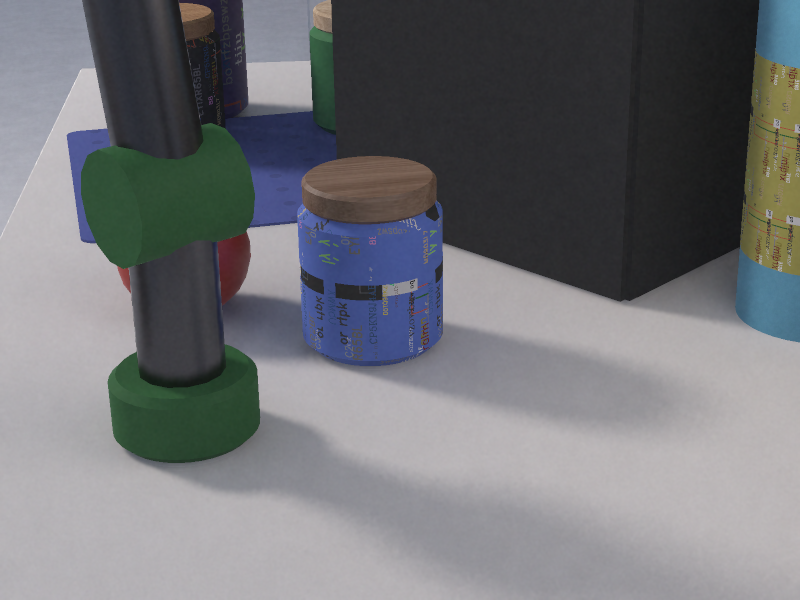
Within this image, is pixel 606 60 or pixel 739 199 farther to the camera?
pixel 739 199

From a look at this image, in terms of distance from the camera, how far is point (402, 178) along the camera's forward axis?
2.642 ft

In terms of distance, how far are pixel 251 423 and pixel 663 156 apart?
301mm

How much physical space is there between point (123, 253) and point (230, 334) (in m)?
0.179

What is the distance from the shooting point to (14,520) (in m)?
0.679

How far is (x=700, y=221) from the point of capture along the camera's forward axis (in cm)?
92.2

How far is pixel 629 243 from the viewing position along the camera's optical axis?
87.6 centimetres

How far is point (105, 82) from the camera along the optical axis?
676 millimetres

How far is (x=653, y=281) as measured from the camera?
90.2 centimetres

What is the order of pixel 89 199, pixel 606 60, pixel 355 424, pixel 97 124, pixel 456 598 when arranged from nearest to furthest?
pixel 456 598 → pixel 89 199 → pixel 355 424 → pixel 606 60 → pixel 97 124

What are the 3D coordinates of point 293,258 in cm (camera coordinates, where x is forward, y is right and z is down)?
(96.5, -6.9, -2.7)

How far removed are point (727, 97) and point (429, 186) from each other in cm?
22.2

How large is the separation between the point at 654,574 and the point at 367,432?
0.178 m

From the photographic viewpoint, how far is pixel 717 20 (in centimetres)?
87.5

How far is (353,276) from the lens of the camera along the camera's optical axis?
792 millimetres

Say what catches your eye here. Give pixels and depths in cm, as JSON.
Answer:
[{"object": "jar", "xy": [371, 260], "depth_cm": 78.7}]

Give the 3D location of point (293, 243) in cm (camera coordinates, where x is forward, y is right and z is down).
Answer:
(99.0, -7.1, -3.7)

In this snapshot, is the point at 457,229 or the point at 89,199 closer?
the point at 89,199
